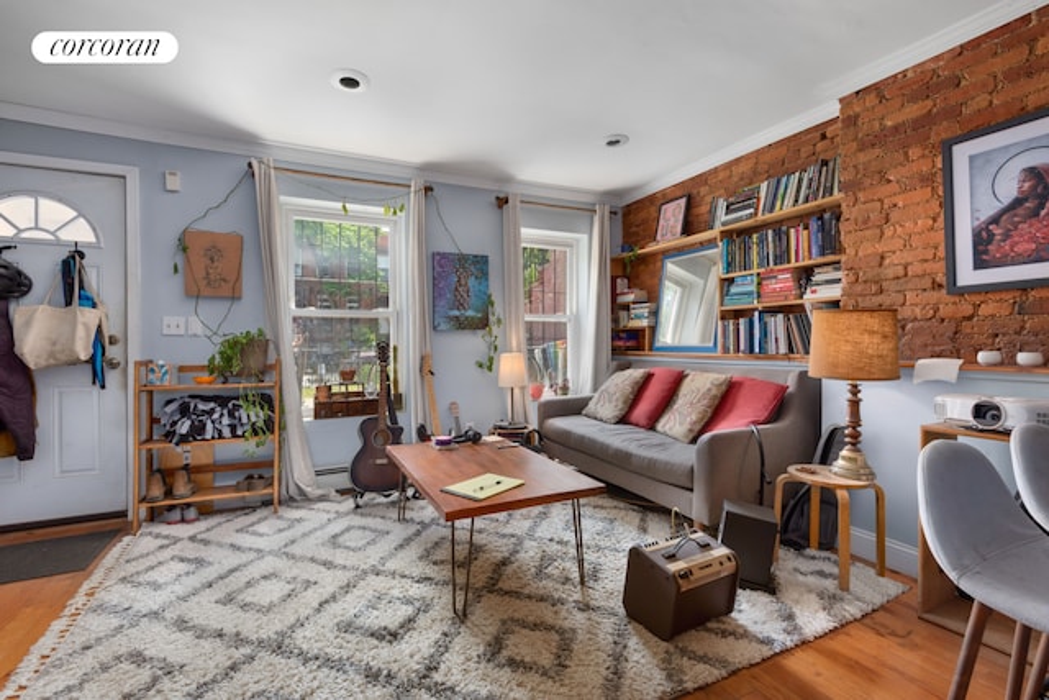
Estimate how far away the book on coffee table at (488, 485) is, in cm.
197.5
